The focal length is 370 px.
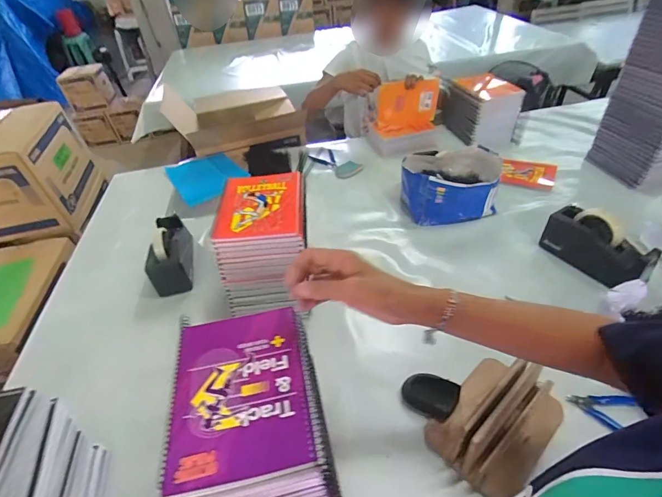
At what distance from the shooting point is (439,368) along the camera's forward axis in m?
0.676

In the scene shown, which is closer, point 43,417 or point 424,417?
point 43,417

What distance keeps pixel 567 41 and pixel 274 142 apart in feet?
5.141

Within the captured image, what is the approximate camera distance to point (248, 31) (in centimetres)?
248.1

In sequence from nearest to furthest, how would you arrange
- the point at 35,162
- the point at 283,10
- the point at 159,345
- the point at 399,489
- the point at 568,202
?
the point at 399,489
the point at 159,345
the point at 568,202
the point at 35,162
the point at 283,10

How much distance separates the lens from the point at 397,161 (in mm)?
1151

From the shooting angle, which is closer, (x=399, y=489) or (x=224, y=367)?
(x=224, y=367)

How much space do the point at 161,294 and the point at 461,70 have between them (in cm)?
174.0

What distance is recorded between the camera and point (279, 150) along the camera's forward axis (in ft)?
4.020

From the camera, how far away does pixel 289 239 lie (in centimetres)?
61.7

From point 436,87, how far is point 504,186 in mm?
413

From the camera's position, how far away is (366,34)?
2.016 m

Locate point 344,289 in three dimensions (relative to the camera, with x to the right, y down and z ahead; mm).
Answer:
(14, 42, 379)

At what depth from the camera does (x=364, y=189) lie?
1.056 meters

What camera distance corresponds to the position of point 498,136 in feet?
3.840

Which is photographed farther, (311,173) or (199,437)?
(311,173)

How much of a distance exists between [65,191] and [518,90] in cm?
142.6

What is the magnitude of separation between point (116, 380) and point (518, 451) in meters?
0.683

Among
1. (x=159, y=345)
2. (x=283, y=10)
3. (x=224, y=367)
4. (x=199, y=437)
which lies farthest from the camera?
(x=283, y=10)

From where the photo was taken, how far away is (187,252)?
840 mm

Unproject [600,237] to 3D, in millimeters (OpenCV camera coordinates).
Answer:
(545, -22, 749)

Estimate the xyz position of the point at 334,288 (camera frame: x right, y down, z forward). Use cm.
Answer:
(0.3, 4.1, 38.1)

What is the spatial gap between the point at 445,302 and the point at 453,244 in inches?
20.91
